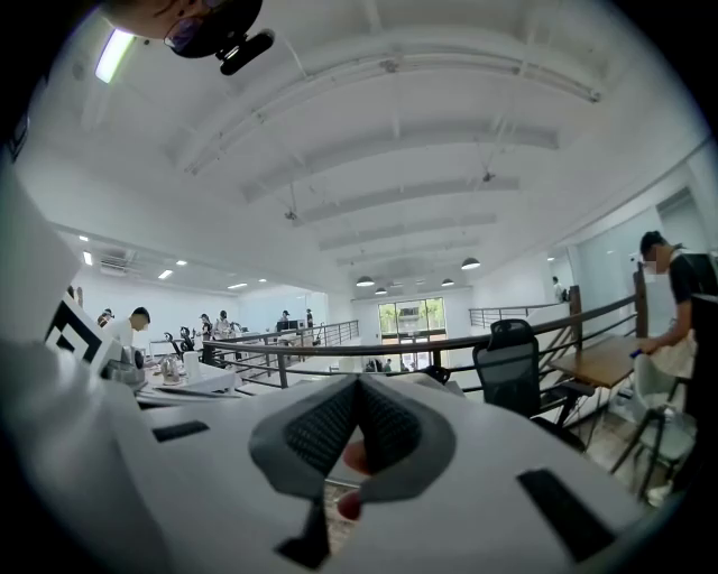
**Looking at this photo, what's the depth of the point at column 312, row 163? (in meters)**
Close to 2.267 meters.

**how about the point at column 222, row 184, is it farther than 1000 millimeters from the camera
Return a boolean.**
True

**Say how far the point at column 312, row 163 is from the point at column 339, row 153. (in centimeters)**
approx 46.5 centimeters

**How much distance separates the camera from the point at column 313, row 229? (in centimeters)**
437.8 centimeters, roughly.

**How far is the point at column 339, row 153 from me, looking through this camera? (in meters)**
Around 2.144 meters.

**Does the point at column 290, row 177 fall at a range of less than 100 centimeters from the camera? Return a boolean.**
False

